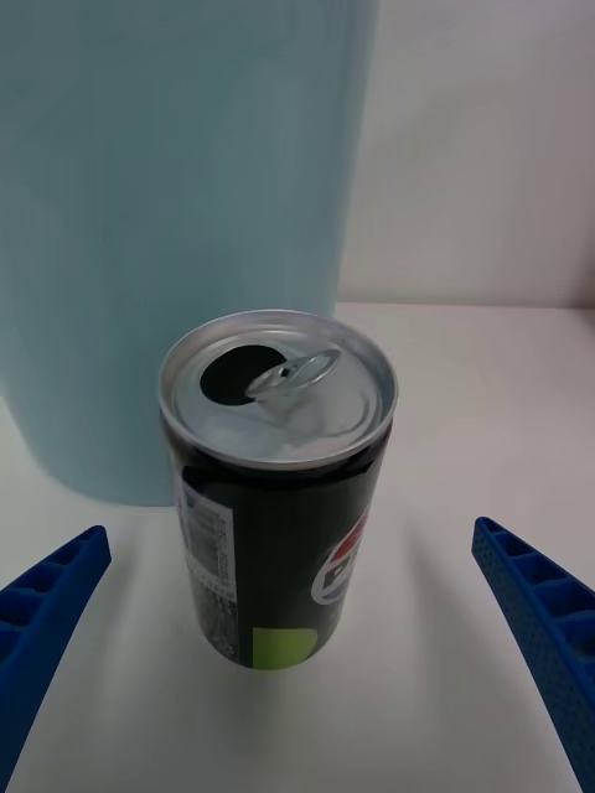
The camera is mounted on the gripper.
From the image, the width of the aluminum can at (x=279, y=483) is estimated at 5 centimeters.
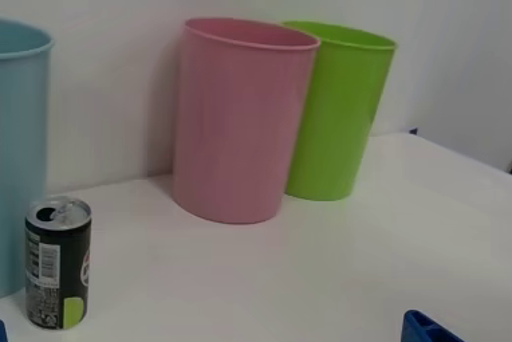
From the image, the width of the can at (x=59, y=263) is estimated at 5 centimeters.
